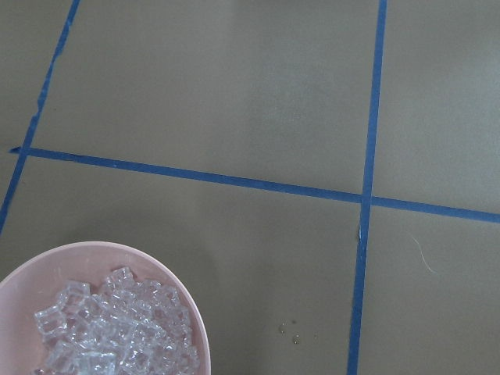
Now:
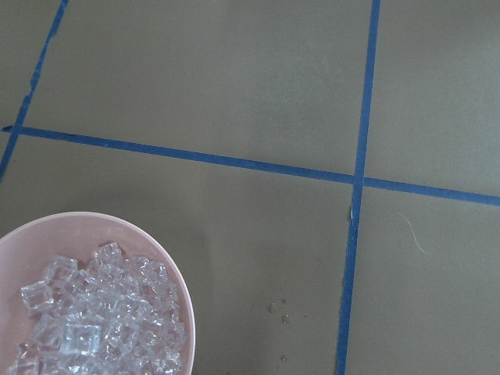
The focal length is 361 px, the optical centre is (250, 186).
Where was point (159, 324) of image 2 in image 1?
[173, 349]
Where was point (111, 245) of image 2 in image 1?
[123, 270]
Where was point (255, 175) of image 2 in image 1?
[264, 195]
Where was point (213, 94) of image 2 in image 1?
[220, 113]
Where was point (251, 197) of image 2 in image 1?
[260, 217]
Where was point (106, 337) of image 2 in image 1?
[121, 363]
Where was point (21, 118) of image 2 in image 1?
[29, 139]
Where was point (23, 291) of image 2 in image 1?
[36, 317]
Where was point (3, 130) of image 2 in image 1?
[11, 151]
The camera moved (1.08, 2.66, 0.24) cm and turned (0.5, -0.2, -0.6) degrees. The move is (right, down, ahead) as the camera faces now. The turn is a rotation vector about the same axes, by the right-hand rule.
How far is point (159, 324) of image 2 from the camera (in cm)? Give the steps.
In image 1: (173, 349)
Lens distortion: small
Corrected for the turn = (173, 349) rotated by (-0.5, 0.2, 0.6) degrees = (172, 352)
Parallax in y = 352 - 324 = 28 px
Pixels from centre = 352 - 186 = 166 px
Depth = (focal length * move down - pixels from centre * move ahead) / parallax = (361 * 2.66 - 166 * 0.24) / 28 = (960.26 - 39.84) / 28 = 920.42 / 28 = 32.9 cm
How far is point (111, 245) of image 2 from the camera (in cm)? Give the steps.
In image 1: (123, 270)
Lens distortion: small
Corrected for the turn = (123, 270) rotated by (-0.5, 0.2, 0.6) degrees = (123, 272)
Parallax in y = 272 - 245 = 27 px
Pixels from centre = 272 - 186 = 86 px
Depth = (focal length * move down - pixels from centre * move ahead) / parallax = (361 * 2.66 - 86 * 0.24) / 27 = (960.26 - 20.64) / 27 = 939.62 / 27 = 34.8 cm
